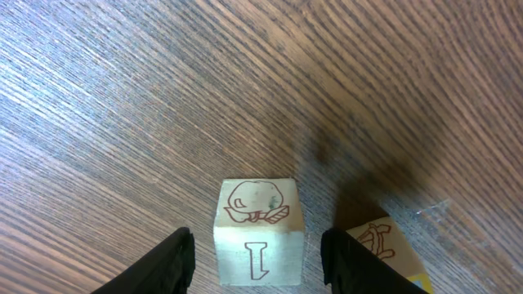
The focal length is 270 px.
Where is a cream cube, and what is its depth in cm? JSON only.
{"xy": [258, 220], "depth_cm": 8.9}
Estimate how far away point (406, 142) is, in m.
0.10
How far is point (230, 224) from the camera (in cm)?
8.8
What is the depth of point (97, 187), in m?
0.11
